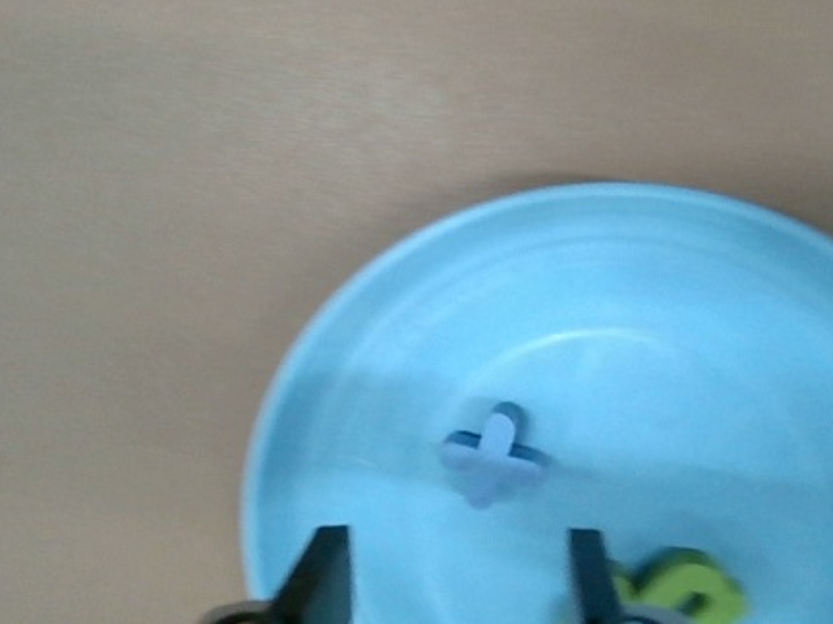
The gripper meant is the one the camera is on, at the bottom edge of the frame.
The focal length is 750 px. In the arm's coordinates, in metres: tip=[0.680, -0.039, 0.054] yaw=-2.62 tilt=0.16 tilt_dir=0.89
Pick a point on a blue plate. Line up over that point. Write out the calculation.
Blue plate: at (735, 395)
Spot straight below the gripper: (493, 502)
Gap right in the image ≈ 0.066 m
Gap up in the image ≈ 0.033 m
Image right, in the arm's axes = (cos(yaw), sin(yaw)) = (cos(-2.62), sin(-2.62)) = (-0.867, -0.498)
Image up, in the arm's axes = (-sin(yaw), cos(yaw)) = (0.498, -0.867)
Move = gap right × image right + gap up × image up = 0.066 × (-0.867, -0.498) + 0.033 × (0.498, -0.867) = (-0.041, -0.061) m
Target = tip + move = (0.680, -0.039) + (-0.041, -0.061) = (0.639, -0.100) m
Distance to move = √((-0.041)² + (-0.061)²) = 0.073 m
Lined up before moving (within 0.02 m)? 0.073 ≥ 0.02, so no
